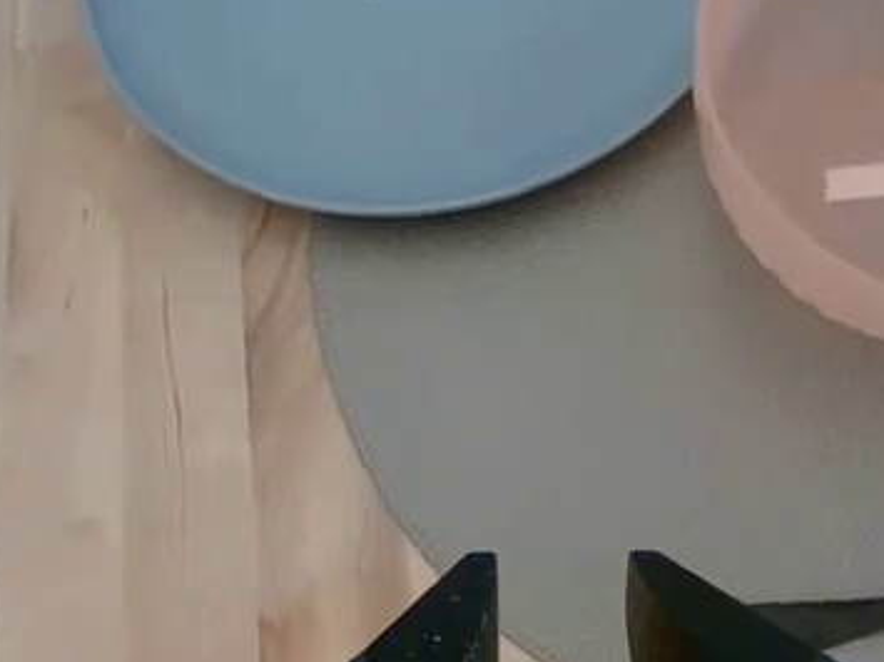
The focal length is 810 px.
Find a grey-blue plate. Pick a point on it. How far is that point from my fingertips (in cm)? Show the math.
Where the fingertips would meet: at (574, 580), depth ≈ 10.9 cm
Grey-blue plate: at (387, 103), depth ≈ 30.4 cm
Forward = object depth − fingertip depth = 30.4 − 10.9 = 19.5 cm
Right of the fingertips ≈ -5.1 cm
Down from the fingertips ≈ -14.6 cm
Distance = √(forward² + right² + down²) = √(19.5² + (-5.1)² + (-14.6)²) = 24.9 cm
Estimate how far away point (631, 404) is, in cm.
27.2
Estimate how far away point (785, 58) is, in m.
0.287
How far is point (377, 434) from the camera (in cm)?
27.5
